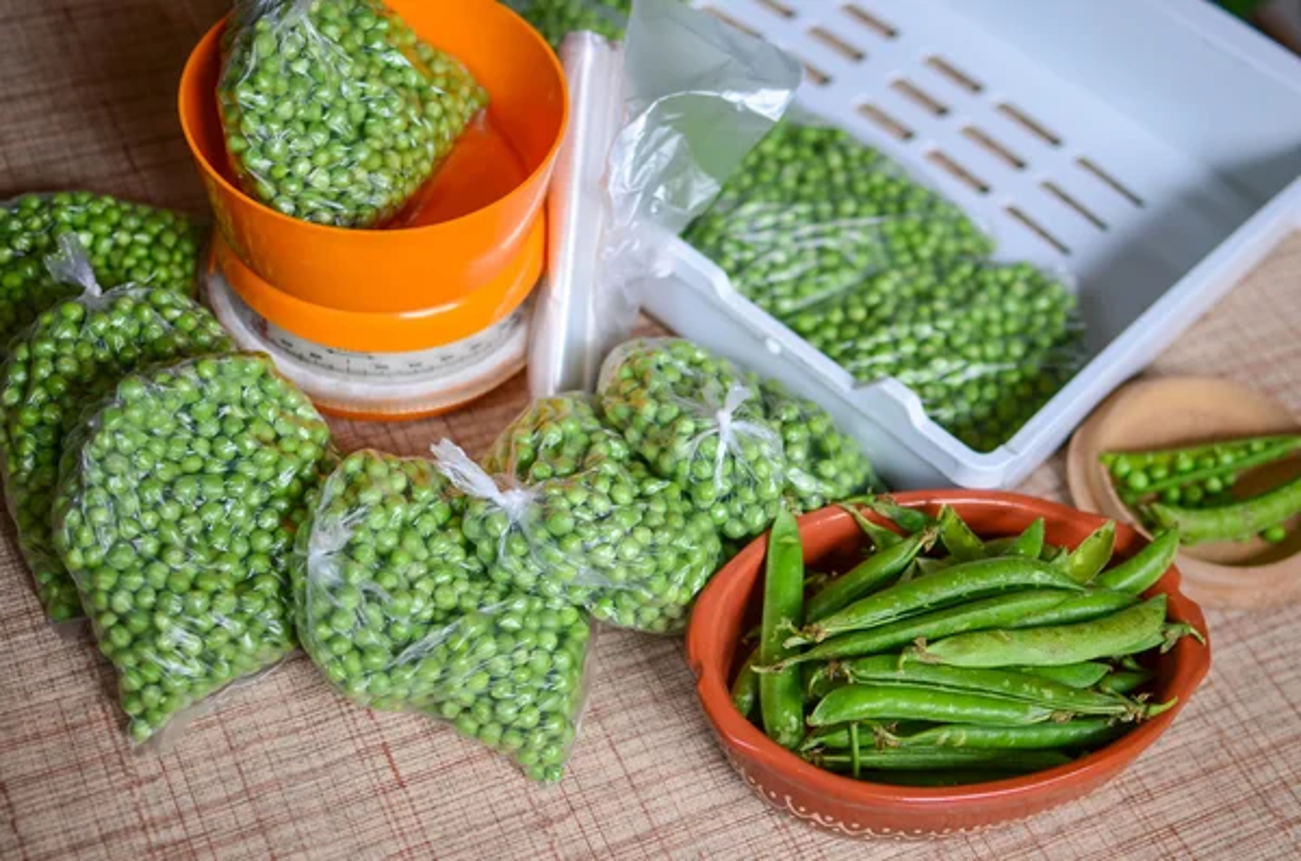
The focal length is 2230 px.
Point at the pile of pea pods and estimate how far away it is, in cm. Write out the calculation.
Location: (955, 649)
Edge pixels: (742, 666), (1202, 636)
Apparent size = √((1202 − 742)² + (666 − 636)²) = 461 px
Real size ≈ 15.4 cm
Distance = focal length × real size / apparent size = 2230 × 15.4 / 461 = 74.5 cm
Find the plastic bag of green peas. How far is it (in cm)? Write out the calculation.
Location: (189, 528)
Edge pixels: (146, 740), (220, 358)
Apparent size = √((220 − 146)² + (740 − 358)²) = 389 px
Real size ≈ 12.9 cm
Distance = focal length × real size / apparent size = 2230 × 12.9 / 389 = 74.0 cm
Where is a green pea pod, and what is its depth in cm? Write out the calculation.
Location: (983, 684)
Edge pixels: (829, 666), (1137, 710)
Apparent size = √((1137 − 829)² + (710 − 666)²) = 311 px
Real size ≈ 10.3 cm
Distance = focal length × real size / apparent size = 2230 × 10.3 / 311 = 73.9 cm
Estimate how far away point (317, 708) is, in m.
0.77
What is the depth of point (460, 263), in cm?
78.4
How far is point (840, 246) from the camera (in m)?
0.93
